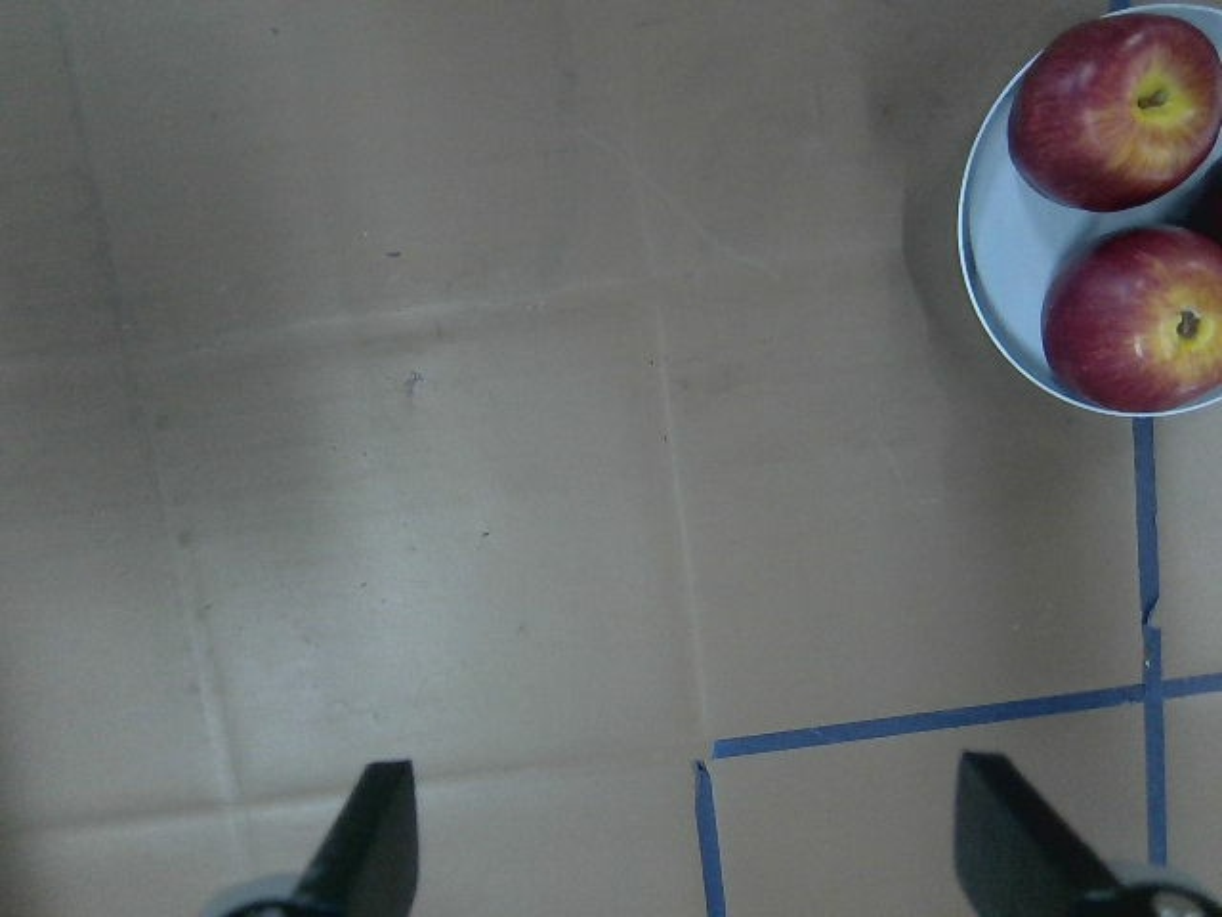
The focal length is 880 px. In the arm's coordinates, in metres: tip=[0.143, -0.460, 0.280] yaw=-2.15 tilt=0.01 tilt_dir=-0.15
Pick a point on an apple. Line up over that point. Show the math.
Apple: at (1135, 304)
Going straight down, the gripper lands at: (643, 526)
Error right in the picture ~ 0.203 m
Error up in the picture ~ 0.099 m
Picture right, in the arm's axes = (cos(yaw), sin(yaw)) = (cos(-2.15), sin(-2.15)) = (-0.547, -0.837)
Picture up, in the arm's axes = (-sin(yaw), cos(yaw)) = (0.837, -0.547)
Move = error right * picture right + error up * picture up = 0.203 * (-0.547, -0.837) + 0.099 * (0.837, -0.547) = (-0.028, -0.224) m
Goal = tip + move = (0.143, -0.460) + (-0.028, -0.224) = (0.115, -0.684) m
Distance to move = sqrt((-0.028)**2 + (-0.224)**2) = 0.226 m
Lined up already (within 0.02 m)? 0.226 >= 0.02, so no
